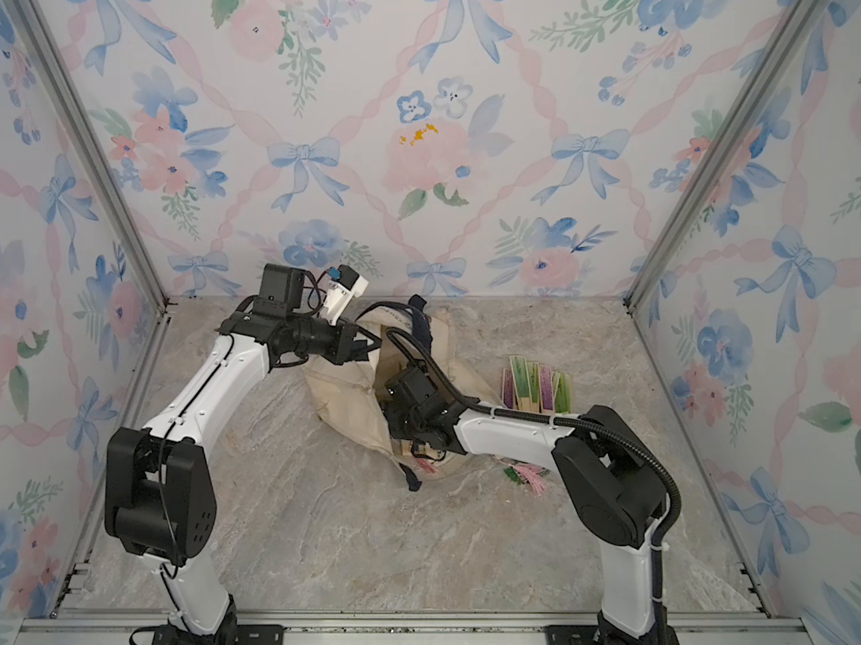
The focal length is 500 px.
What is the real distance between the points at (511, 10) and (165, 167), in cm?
69.2
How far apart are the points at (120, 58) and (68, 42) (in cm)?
8.0
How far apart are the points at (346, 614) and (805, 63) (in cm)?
115.3
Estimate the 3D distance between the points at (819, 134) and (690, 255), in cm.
31.4
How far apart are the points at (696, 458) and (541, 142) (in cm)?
71.7
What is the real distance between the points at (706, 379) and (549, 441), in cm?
66.8
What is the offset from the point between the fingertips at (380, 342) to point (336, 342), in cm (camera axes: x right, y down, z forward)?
-6.7, 0.2, -8.3
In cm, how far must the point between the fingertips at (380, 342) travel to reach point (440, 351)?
13.6
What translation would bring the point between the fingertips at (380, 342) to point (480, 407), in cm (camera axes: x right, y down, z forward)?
13.7, 9.3, -13.5
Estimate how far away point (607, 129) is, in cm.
94.6
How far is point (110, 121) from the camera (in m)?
0.924
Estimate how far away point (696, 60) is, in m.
0.847
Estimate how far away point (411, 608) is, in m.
0.804
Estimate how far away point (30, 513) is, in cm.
79.8
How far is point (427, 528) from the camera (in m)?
0.887
